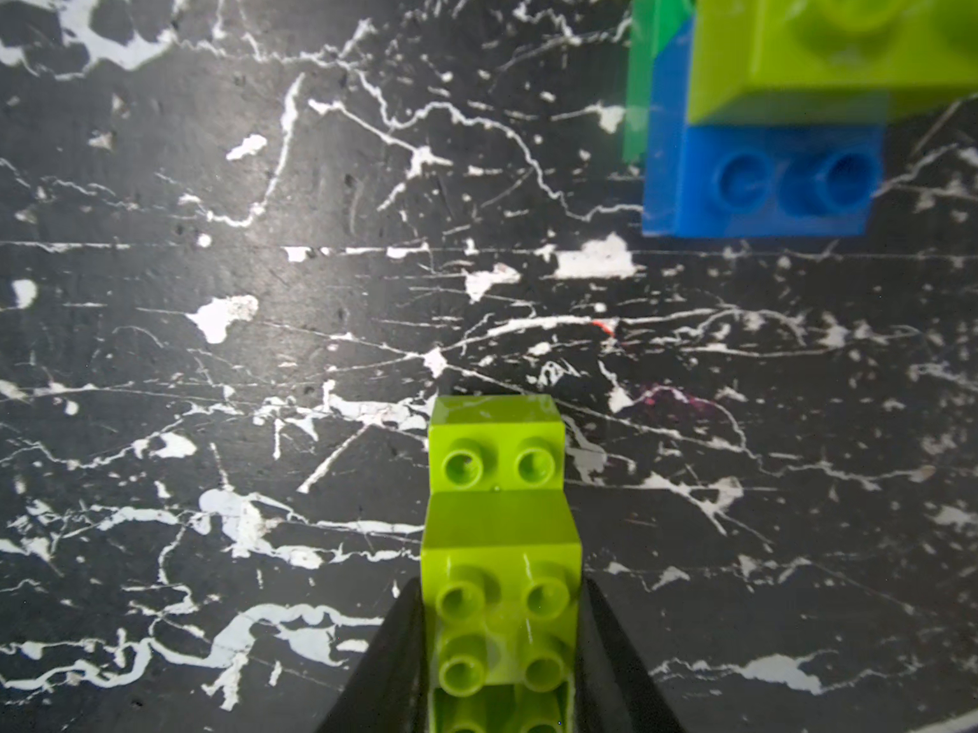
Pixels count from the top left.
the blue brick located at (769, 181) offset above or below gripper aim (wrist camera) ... Up 8.1cm
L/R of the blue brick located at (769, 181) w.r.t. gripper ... Right
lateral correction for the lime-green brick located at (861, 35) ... Right
